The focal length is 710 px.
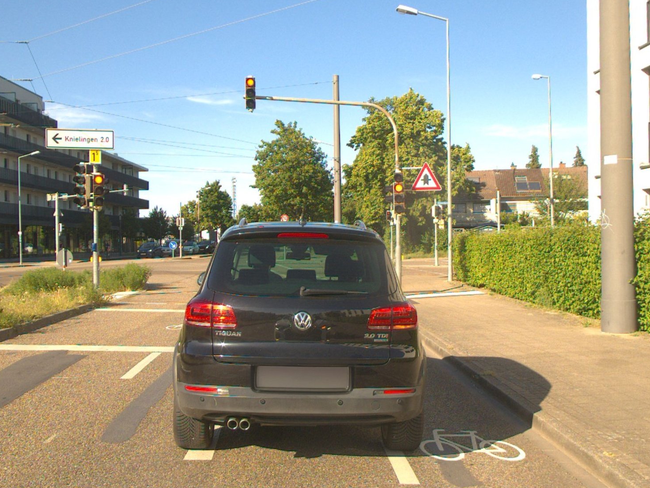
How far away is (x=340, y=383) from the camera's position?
468cm

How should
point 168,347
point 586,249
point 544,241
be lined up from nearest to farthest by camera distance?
point 168,347, point 586,249, point 544,241

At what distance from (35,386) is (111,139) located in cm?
1282

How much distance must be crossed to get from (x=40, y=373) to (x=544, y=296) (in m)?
10.2

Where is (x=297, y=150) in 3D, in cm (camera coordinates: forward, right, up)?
(6689, -258, 836)

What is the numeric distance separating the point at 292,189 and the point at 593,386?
60.9m

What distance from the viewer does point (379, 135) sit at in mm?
50850

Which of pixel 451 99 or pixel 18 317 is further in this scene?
pixel 451 99

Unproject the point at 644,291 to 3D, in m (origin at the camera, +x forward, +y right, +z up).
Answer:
(10.94, 4.87, -0.68)

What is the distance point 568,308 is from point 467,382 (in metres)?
6.62

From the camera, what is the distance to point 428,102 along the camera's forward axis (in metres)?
51.9

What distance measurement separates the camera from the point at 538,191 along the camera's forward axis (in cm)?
7228

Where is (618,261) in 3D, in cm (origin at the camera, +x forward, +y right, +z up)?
(1081, 442, -25)

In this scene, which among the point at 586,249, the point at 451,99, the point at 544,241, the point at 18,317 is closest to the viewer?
the point at 18,317

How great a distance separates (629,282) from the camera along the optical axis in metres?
10.8

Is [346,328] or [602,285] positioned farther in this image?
[602,285]

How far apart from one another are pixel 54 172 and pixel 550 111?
61.5 metres

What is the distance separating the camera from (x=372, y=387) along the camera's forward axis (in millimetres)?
4575

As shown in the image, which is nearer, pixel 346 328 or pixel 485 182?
pixel 346 328

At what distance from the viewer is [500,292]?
18.8 meters

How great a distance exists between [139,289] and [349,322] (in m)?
18.0

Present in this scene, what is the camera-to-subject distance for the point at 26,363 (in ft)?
28.6

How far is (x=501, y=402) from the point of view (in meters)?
7.09
